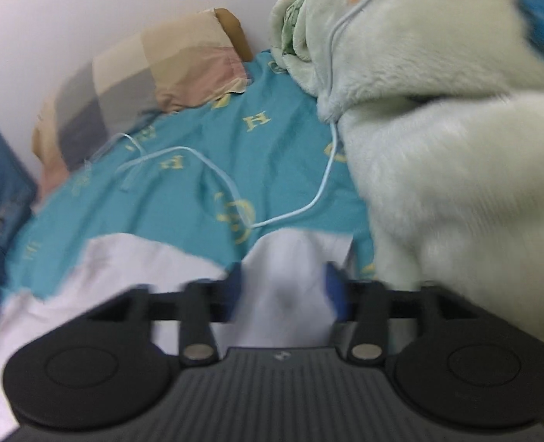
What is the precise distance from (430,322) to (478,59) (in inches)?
4.01

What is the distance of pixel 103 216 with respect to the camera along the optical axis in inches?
16.07

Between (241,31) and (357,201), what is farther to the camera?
(241,31)

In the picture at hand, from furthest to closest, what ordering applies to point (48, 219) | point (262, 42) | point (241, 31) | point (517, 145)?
point (262, 42)
point (241, 31)
point (48, 219)
point (517, 145)

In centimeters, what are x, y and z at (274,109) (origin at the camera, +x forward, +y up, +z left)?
(45.7, 18.4, -0.3)

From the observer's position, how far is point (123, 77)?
2.103 feet

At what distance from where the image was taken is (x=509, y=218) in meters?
0.067

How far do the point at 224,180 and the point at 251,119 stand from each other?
153 mm

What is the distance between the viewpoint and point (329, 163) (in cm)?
30.2

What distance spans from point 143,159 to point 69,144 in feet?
1.192

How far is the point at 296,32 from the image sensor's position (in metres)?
0.413

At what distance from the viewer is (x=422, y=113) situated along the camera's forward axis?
10.9cm

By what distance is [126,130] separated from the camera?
61.8 centimetres

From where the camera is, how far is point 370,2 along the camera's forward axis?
14.0cm

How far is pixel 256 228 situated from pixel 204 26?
71.8cm

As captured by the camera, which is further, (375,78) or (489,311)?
(375,78)

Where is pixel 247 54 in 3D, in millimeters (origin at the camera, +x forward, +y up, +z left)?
(828, 537, 84)

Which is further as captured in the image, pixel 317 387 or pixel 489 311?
pixel 489 311

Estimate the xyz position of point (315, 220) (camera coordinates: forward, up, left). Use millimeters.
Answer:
(270, 1, -41)

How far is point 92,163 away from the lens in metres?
0.609

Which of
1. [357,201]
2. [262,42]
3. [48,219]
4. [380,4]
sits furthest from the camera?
[262,42]

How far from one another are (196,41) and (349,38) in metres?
0.669
